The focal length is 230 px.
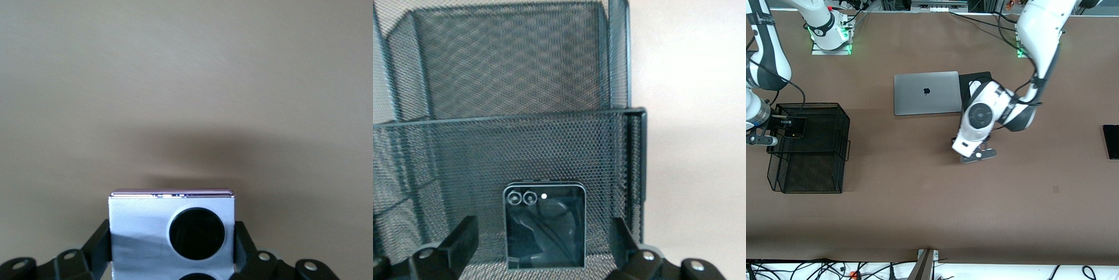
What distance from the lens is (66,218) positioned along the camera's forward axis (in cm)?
22.4

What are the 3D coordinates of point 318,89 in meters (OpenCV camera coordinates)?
(0.109, -0.044, 0.187)

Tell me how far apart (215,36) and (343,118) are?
0.129m

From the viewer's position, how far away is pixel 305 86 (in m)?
0.188

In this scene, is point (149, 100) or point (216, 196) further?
point (149, 100)

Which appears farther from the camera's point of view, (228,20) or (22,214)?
(22,214)

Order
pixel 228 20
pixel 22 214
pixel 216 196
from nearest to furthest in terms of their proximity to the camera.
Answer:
pixel 216 196, pixel 228 20, pixel 22 214

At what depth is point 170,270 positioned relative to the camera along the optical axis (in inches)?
5.20

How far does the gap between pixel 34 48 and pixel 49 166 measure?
10.6cm

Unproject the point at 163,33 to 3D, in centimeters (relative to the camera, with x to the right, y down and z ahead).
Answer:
(-2.0, -9.0, 18.6)

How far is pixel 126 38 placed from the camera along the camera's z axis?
0.189 metres

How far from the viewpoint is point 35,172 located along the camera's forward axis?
217mm

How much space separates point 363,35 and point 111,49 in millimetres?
204

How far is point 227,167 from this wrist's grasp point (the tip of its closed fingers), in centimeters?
7.3

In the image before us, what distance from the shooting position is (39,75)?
0.653ft

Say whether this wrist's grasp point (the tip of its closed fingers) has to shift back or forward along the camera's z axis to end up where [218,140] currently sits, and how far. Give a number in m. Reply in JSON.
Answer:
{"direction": "forward", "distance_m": 0.036}

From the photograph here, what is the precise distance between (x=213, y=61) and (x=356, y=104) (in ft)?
0.409

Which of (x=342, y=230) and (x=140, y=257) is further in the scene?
(x=342, y=230)

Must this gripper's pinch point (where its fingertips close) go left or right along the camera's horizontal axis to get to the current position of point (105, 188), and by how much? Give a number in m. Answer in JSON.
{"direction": "left", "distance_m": 0.069}

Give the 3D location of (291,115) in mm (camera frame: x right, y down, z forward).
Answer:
(88, -23, 193)

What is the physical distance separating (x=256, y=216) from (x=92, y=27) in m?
0.222

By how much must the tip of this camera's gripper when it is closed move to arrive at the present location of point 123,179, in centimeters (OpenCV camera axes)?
(-5.1, -2.8, 4.9)

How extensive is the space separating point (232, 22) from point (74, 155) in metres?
0.182

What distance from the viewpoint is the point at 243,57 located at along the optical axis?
0.611 ft

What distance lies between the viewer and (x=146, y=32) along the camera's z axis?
0.187m

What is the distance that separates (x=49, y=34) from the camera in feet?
0.629

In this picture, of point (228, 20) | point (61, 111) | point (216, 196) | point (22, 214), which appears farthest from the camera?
point (22, 214)
